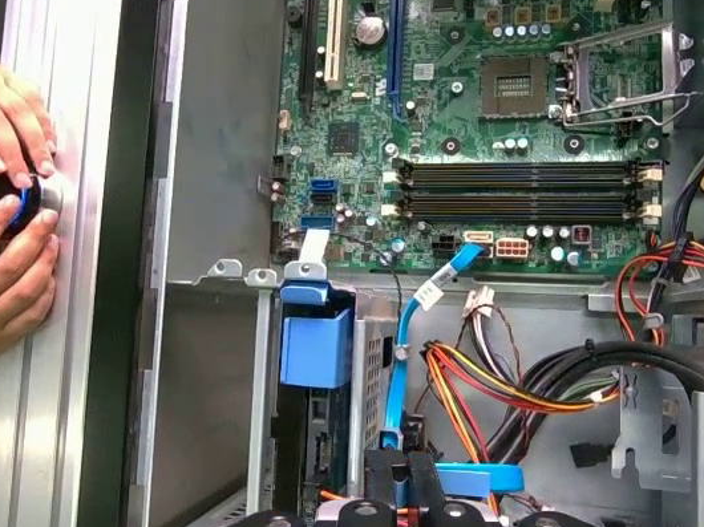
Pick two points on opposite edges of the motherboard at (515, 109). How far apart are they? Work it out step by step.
Actual size ≈ 24.1 cm
Edges: (281, 105), (658, 113)
Size in pixels = sqrt((658 - 281)^2 + (113 - 105)^2) = 377 px
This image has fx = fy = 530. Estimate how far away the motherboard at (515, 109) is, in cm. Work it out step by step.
Depth = focal length * actual size / size in pixels = 530 * 24.1 / 377 = 33.9 cm
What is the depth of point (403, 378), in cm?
27.8
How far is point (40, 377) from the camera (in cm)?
41.7
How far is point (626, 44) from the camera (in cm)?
32.0
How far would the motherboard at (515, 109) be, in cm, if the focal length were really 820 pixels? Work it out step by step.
Depth = focal length * actual size / size in pixels = 820 * 24.1 / 377 = 52.4 cm
